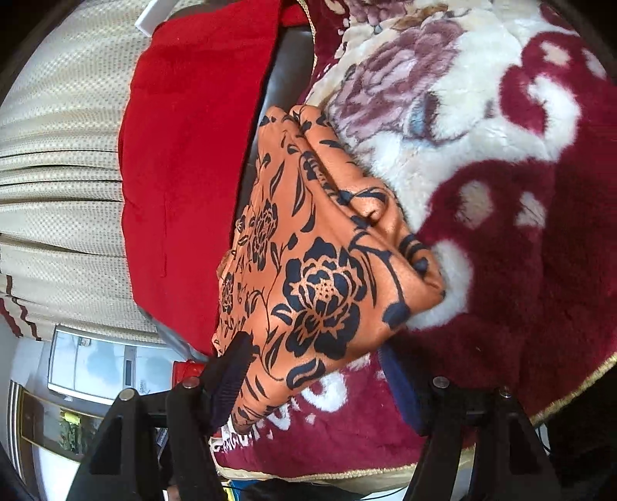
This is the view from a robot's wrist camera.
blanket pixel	501,173
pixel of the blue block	blue block not visible
